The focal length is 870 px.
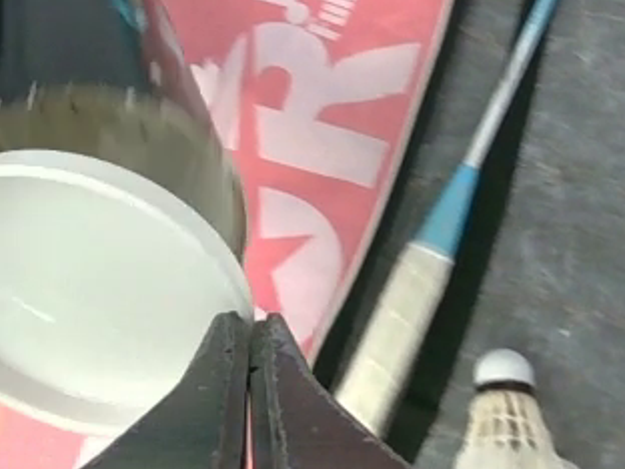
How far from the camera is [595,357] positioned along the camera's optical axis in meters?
0.43

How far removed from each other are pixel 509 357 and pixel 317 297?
98mm

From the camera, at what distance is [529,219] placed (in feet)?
1.47

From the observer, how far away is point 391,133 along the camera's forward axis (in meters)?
0.46

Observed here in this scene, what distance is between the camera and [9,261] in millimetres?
151

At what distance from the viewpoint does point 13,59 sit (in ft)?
0.51

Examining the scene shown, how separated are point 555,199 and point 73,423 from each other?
33.6 cm

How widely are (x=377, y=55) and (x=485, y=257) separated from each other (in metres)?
0.12

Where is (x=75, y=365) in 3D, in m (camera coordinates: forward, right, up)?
(0.163, -0.046, -0.025)

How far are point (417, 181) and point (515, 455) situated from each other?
0.15 metres

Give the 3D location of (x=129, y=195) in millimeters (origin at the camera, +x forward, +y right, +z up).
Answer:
(134, -29, 6)

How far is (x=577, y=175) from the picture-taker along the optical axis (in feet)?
1.47

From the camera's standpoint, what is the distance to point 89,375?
16.4cm

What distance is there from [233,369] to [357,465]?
0.110 ft

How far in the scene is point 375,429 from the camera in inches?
16.61

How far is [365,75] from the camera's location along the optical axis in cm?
46.8

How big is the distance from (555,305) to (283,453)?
0.37 m

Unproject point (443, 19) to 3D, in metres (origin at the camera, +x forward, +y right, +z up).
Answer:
(0.465, 0.069, 0.114)
